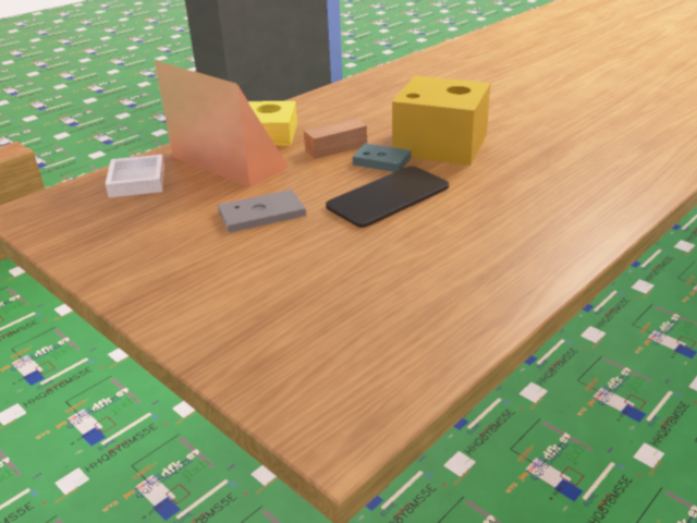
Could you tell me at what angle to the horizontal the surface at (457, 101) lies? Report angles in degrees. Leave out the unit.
0
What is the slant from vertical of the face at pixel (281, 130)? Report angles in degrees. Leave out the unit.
0
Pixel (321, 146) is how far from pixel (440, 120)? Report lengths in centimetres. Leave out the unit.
16.4
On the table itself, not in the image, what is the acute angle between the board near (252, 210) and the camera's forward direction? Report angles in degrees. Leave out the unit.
70
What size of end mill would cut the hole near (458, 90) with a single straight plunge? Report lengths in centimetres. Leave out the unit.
3.4
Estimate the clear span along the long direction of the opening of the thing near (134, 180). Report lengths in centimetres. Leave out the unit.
6.0
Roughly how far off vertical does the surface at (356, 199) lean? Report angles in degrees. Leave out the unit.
90
